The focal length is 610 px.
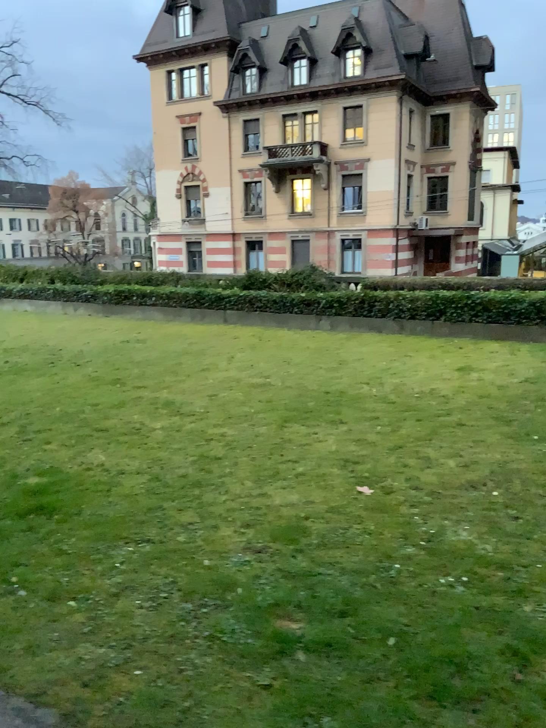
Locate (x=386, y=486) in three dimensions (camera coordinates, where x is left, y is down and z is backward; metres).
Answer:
(-0.71, 0.81, -3.74)

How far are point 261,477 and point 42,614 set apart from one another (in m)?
1.70

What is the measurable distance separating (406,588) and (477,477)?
138cm

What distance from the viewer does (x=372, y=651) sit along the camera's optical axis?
2252mm

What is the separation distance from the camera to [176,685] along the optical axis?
83.0 inches

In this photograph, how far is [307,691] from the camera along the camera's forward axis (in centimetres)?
207

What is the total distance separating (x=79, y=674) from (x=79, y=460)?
2228 mm

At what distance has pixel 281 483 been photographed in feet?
12.6

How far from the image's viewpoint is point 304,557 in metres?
2.94

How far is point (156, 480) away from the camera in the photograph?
3932 mm

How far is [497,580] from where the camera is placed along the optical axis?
2.70 m

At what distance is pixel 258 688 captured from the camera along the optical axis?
209 cm

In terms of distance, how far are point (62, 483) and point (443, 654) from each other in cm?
260

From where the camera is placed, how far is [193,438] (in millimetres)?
4703

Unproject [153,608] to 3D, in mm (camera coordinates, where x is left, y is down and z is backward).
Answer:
(502, 1072, -2570)

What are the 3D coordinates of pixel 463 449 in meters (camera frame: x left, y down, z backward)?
(-1.37, 0.67, -4.33)
